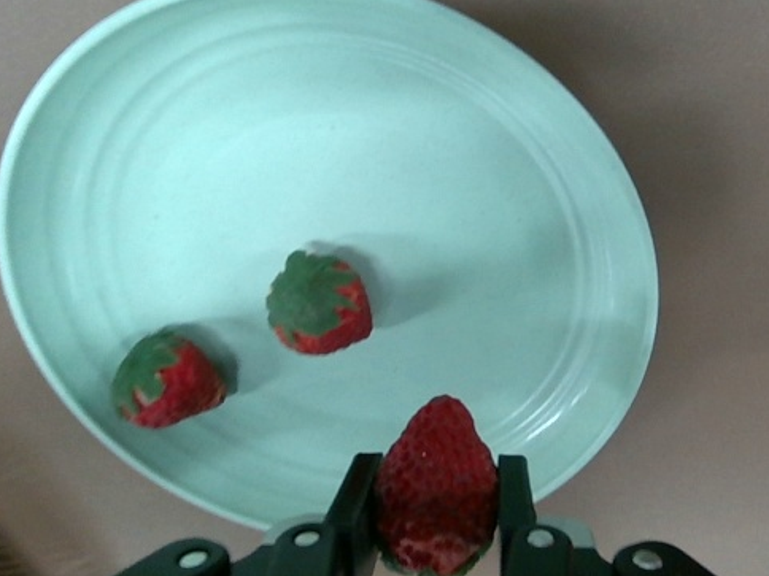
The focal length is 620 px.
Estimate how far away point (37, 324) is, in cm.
19.3
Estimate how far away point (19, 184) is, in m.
0.17
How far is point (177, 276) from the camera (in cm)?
20.9
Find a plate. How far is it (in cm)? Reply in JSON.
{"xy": [243, 119], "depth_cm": 18.3}
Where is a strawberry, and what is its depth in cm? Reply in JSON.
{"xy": [434, 489], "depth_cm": 13.9}
